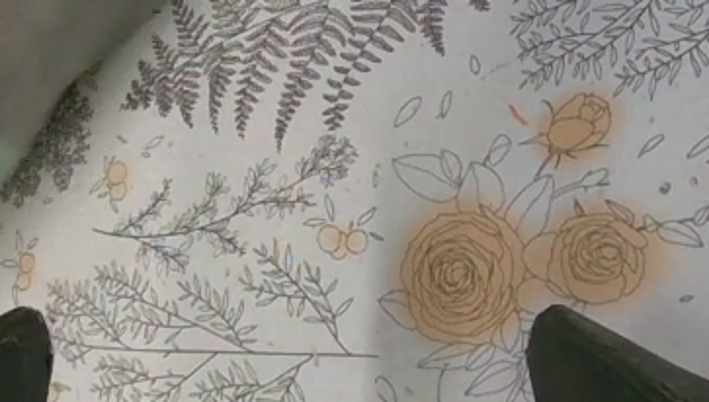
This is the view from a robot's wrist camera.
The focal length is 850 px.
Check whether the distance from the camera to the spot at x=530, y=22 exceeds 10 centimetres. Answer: Yes.
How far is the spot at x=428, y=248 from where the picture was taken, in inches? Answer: Depth: 10.6 inches.
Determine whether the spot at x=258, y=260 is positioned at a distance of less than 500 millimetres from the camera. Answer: Yes.
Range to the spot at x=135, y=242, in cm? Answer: The depth is 32.7 centimetres.
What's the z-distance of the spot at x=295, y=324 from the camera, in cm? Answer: It's about 28.6 centimetres away.
